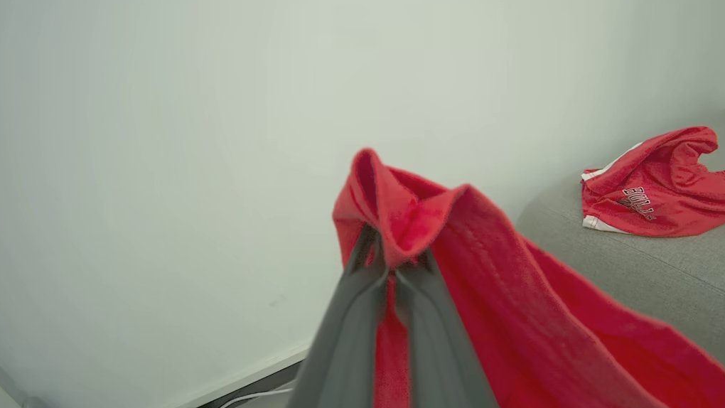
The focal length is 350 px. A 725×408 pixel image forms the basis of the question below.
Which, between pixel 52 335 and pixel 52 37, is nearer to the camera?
pixel 52 37

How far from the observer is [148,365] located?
1.886ft

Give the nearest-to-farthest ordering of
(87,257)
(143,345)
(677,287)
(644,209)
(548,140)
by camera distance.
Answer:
(677,287) < (644,209) < (87,257) < (143,345) < (548,140)

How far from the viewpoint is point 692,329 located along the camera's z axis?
1.176 feet

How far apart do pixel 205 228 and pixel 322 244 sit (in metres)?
0.194

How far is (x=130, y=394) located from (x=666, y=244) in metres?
0.834

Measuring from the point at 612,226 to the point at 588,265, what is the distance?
0.064m

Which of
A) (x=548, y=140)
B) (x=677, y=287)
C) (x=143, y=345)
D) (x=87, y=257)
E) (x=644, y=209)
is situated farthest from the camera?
(x=548, y=140)

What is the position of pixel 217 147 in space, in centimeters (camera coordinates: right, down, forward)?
(-20.8, -8.1, 50.3)

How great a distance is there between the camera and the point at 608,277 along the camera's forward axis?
0.446 metres

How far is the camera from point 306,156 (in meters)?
0.559

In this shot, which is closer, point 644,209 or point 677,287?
point 677,287

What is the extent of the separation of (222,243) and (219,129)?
0.179 meters

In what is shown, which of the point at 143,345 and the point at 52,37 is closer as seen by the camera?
the point at 52,37

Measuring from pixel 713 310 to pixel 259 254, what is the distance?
0.606 m

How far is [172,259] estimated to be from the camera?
53.3 cm

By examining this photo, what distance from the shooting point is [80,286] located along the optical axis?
493 mm

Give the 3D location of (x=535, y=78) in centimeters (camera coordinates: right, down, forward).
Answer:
(34.6, -25.1, 67.1)

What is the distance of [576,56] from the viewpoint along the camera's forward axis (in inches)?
26.96

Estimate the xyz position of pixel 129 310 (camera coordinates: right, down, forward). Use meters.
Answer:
(-0.356, 0.164, 0.534)

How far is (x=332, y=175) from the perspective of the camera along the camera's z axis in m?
0.587

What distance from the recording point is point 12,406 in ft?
1.548

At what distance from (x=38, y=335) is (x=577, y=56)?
3.459 ft
